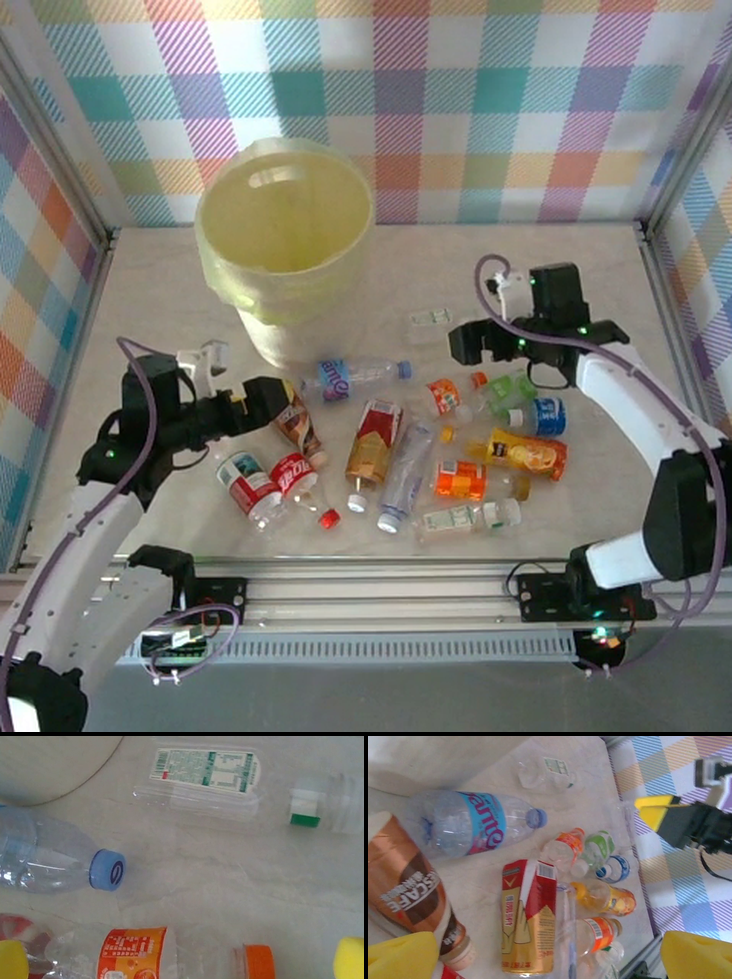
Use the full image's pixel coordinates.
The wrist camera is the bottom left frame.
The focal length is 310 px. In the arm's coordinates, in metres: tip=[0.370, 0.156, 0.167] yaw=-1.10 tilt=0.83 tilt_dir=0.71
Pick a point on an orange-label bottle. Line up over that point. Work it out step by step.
Orange-label bottle: at (155, 968)
Going straight down, the gripper lands at: (226, 951)
Gap right in the image ≈ -0.041 m
Gap up in the image ≈ -0.010 m
Image right, in the arm's axes = (cos(yaw), sin(yaw)) = (cos(-1.10), sin(-1.10)) = (0.454, -0.891)
Image up, in the arm's axes = (-sin(yaw), cos(yaw)) = (0.891, 0.454)
Move = gap right · image right + gap up · image up = -0.041 · (0.454, -0.891) + (-0.010) · (0.891, 0.454) = (-0.028, 0.032) m
New position = tip + move = (0.370, 0.156) + (-0.028, 0.032) = (0.342, 0.188) m
Distance to move = √((-0.028)² + 0.032²) = 0.043 m
Lined up before the move (within 0.02 m)? 0.043 ≥ 0.02, so no
